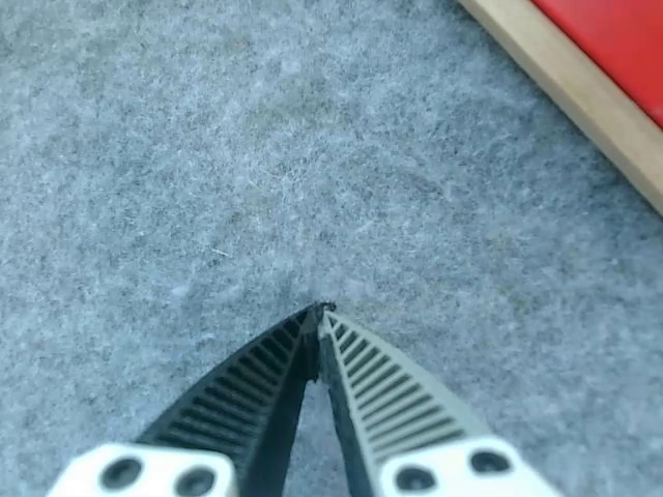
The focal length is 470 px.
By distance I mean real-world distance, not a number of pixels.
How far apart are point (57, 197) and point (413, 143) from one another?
12.5 cm

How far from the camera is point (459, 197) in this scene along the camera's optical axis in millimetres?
130

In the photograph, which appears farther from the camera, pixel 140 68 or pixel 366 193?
pixel 140 68

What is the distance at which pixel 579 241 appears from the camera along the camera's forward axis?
121 mm

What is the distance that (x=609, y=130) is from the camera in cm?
11.4

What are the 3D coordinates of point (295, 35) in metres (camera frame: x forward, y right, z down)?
(0.146, -0.011, -0.067)

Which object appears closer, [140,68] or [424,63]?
[424,63]

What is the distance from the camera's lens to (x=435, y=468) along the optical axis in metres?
0.069

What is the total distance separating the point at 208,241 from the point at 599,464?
0.405 ft

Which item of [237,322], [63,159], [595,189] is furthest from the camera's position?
[63,159]

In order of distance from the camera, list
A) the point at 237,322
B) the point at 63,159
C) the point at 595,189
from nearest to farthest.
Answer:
the point at 595,189 < the point at 237,322 < the point at 63,159

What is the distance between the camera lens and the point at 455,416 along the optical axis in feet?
0.270

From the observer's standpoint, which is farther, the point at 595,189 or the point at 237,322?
the point at 237,322

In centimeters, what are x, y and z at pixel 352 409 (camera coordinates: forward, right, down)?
(8.8, 0.4, 3.0)

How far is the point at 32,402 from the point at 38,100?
0.108 m

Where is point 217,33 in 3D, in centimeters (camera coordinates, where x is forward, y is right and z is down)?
(15.4, -3.7, -7.1)

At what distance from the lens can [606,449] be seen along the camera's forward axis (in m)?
0.115

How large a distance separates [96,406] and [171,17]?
132 mm

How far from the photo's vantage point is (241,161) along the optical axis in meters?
0.148

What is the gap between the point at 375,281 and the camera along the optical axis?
0.134 metres

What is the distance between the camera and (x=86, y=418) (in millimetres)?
155

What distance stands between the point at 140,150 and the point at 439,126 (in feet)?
0.323
